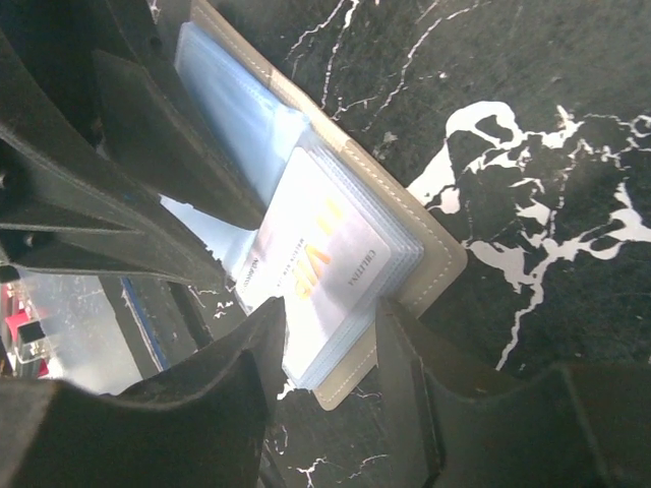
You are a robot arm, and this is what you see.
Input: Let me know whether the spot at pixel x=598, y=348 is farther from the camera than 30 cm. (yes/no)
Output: no
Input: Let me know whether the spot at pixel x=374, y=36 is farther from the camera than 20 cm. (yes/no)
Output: no
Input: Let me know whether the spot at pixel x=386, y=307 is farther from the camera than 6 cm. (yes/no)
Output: yes
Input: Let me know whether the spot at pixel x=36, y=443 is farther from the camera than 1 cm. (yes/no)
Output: yes
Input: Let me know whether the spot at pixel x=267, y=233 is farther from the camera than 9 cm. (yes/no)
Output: yes
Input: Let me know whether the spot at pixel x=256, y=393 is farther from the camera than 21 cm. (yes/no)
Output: no
